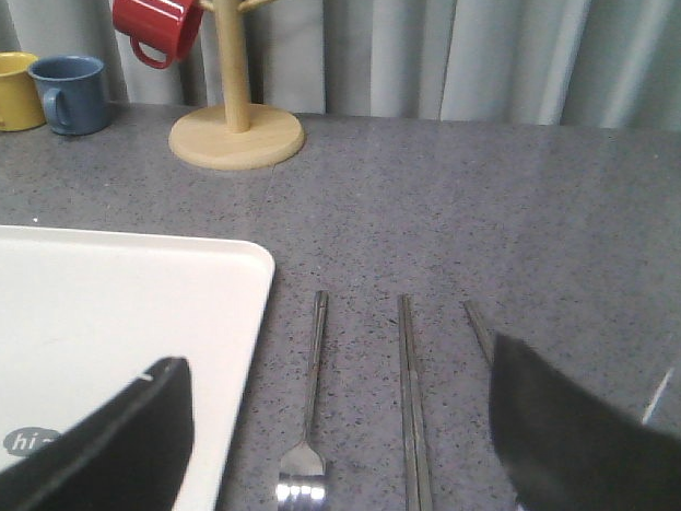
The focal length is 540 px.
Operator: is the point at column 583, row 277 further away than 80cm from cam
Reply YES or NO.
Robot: NO
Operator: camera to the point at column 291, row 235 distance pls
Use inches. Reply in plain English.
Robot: The point at column 291, row 235 has a depth from the camera of 18.3in.
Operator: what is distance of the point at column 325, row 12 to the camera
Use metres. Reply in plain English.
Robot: From the viewpoint of this photo, the point at column 325, row 12 is 0.608m away.
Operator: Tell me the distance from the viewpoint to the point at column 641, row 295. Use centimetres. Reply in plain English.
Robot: The estimated depth of the point at column 641, row 295 from the camera is 41.9cm.
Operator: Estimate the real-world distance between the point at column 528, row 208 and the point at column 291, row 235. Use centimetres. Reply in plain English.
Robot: The distance separating the point at column 528, row 208 and the point at column 291, row 235 is roughly 22.6cm.
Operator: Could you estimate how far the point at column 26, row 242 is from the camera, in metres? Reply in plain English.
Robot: The point at column 26, row 242 lies at roughly 0.438m from the camera.
